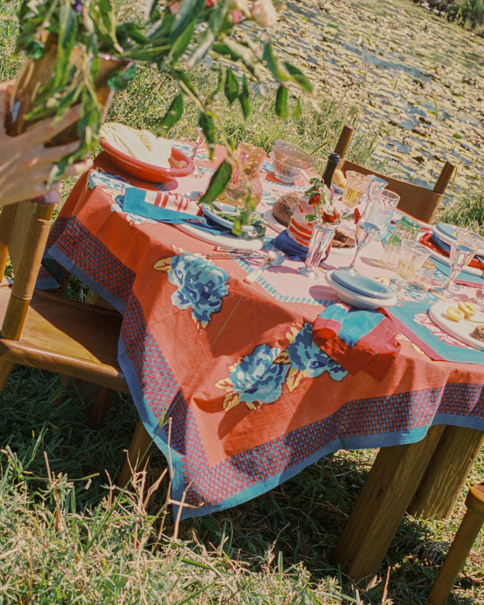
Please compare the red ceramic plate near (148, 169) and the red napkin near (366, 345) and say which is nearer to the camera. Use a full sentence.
Depth-wise, of the red ceramic plate near (148, 169) and the red napkin near (366, 345), the nearer is the red napkin.
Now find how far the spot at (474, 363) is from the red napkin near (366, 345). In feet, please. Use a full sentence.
The actual distance between the red napkin near (366, 345) and the spot at (474, 363) is close to 1.1 feet.
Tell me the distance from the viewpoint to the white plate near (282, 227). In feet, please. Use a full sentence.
By my estimate, the white plate near (282, 227) is 9.6 feet from the camera.
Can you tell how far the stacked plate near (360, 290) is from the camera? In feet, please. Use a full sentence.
The image puts the stacked plate near (360, 290) at a depth of 8.4 feet.
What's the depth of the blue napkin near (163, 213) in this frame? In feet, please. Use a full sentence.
In this image, the depth of the blue napkin near (163, 213) is roughly 8.7 feet.
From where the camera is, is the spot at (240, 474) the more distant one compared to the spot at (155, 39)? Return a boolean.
true
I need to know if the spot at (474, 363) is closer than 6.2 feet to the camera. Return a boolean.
false
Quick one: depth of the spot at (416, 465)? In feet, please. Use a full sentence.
The image puts the spot at (416, 465) at a depth of 9.0 feet.
